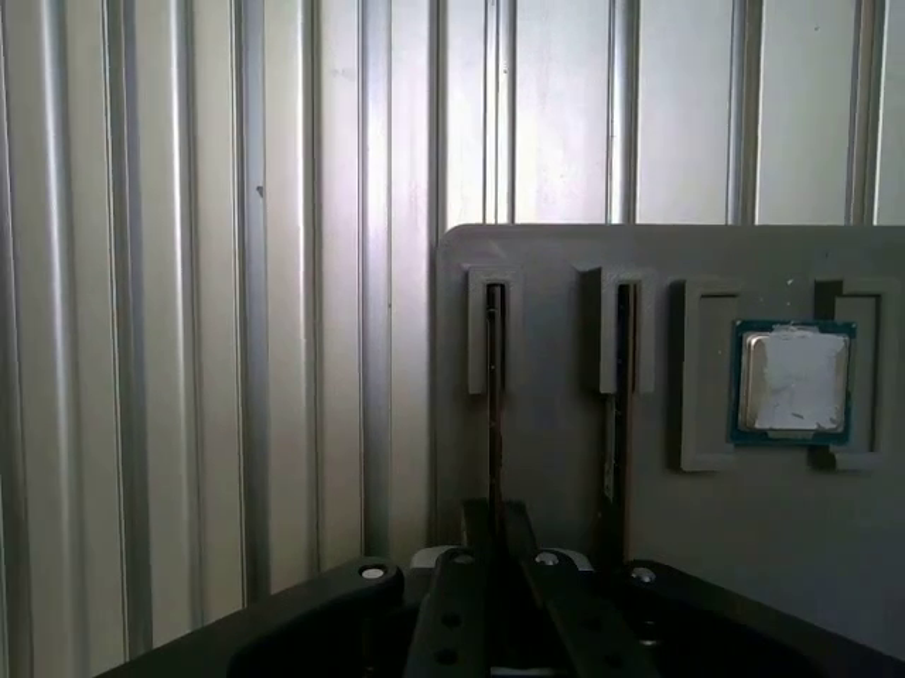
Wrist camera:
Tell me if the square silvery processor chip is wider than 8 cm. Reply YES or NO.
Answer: NO
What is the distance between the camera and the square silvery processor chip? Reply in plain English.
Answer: Roughly 16.3 cm from the viewpoint.
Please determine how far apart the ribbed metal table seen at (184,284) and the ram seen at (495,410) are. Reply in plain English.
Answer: Around 10.7 cm, point to point.
